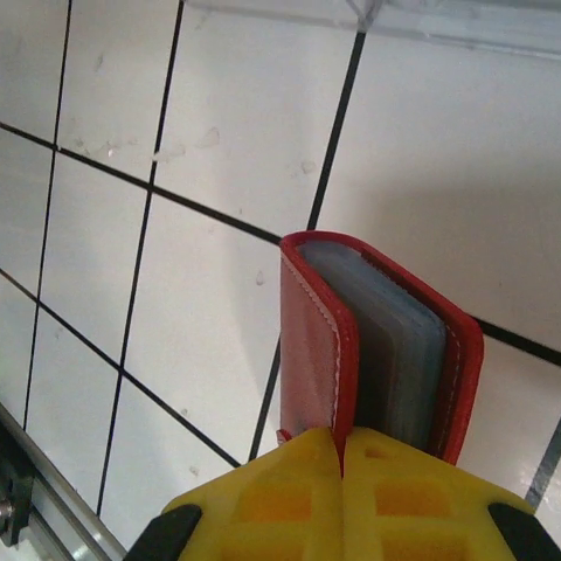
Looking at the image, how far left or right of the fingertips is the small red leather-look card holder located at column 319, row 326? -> left 0.4 centimetres
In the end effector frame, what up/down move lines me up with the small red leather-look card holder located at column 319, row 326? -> up 2.4 centimetres
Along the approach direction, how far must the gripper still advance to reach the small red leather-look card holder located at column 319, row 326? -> 1.0 centimetres
